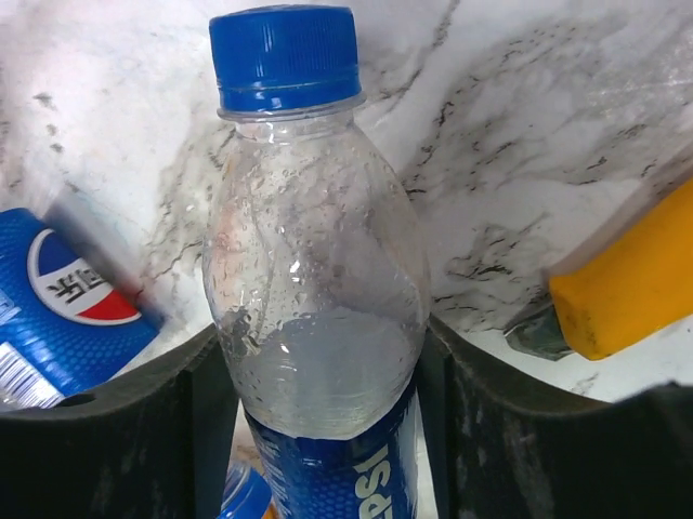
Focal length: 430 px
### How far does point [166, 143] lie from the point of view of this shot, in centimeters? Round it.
15 cm

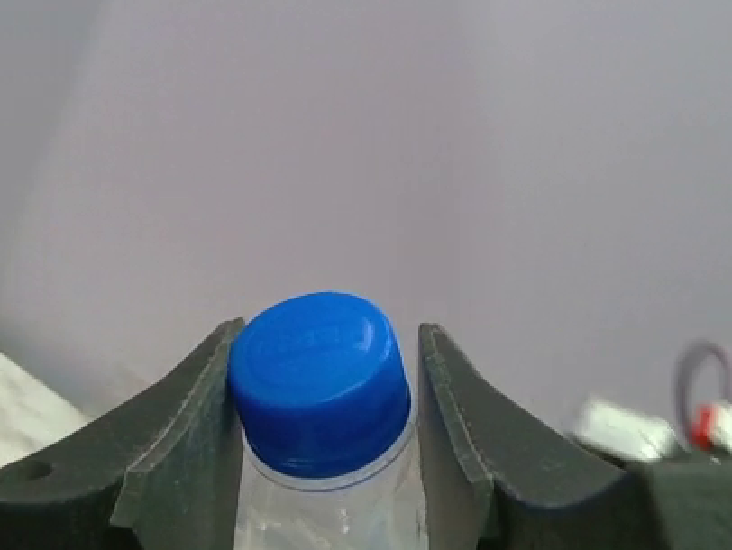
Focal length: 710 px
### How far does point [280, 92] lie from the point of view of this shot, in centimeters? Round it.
74 cm

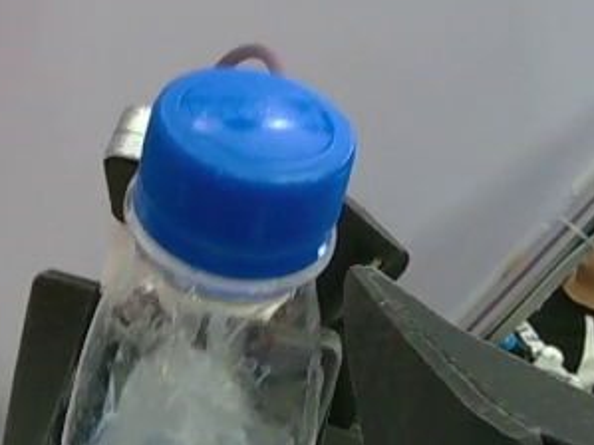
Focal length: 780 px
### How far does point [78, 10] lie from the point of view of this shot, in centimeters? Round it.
63 cm

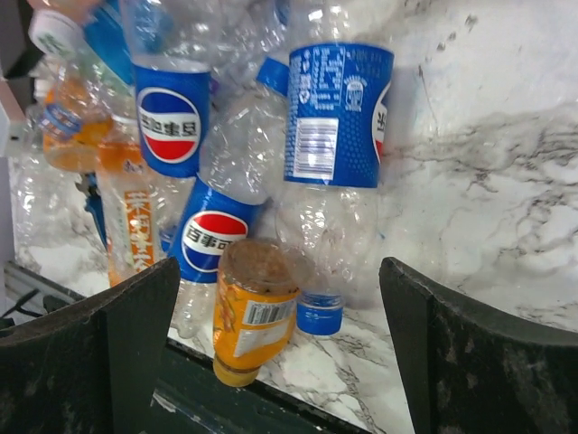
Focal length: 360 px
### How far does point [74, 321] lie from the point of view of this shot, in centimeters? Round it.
8 cm

